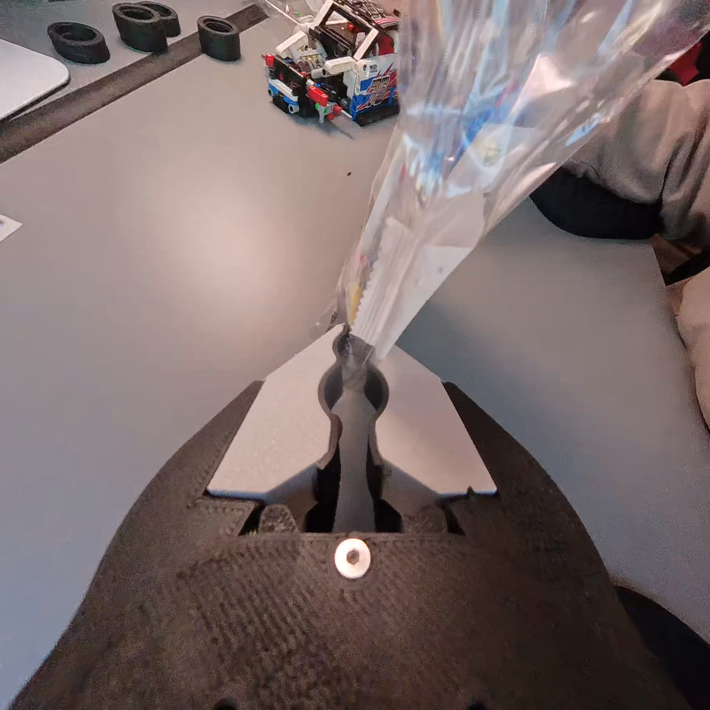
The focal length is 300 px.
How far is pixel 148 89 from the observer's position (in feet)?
0.932

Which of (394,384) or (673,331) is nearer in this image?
(394,384)

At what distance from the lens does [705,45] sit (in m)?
0.823

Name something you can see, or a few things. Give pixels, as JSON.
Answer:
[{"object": "clear parts bag", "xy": [461, 154]}]

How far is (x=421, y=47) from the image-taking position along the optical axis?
0.057 metres

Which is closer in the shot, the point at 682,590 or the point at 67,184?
the point at 682,590

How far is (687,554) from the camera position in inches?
7.55

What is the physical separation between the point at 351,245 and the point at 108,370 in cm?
18.8

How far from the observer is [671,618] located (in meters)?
0.160

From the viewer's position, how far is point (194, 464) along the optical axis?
70 mm

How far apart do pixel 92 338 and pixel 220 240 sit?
10.5cm

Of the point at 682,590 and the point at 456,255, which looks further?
the point at 682,590

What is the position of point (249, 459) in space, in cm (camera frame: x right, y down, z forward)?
(-2.5, 2.5, 7.1)

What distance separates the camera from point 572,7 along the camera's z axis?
0.045m

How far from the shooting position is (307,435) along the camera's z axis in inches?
3.05

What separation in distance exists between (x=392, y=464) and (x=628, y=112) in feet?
1.651

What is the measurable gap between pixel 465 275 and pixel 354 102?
0.239 meters

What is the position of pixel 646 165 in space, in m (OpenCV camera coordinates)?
(0.337, -0.219, 0.344)
